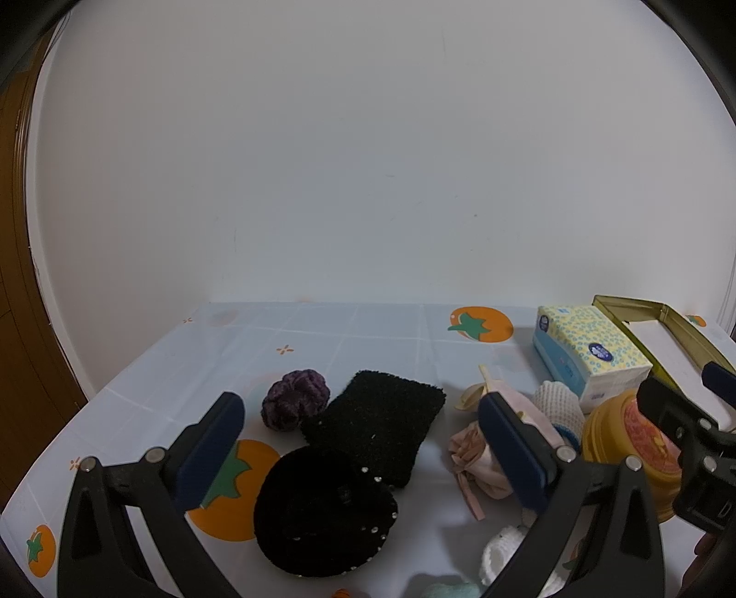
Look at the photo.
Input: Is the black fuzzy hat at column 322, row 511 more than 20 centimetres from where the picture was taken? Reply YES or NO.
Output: NO
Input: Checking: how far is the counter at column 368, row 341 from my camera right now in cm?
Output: 31.3 centimetres
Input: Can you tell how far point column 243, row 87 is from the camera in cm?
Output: 27.5 centimetres
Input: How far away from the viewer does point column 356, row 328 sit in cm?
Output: 34.1 centimetres
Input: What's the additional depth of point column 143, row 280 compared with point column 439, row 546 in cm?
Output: 32.1 centimetres
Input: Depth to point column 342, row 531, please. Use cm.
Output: 9.9 centimetres
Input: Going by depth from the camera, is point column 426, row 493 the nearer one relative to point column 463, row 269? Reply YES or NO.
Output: YES
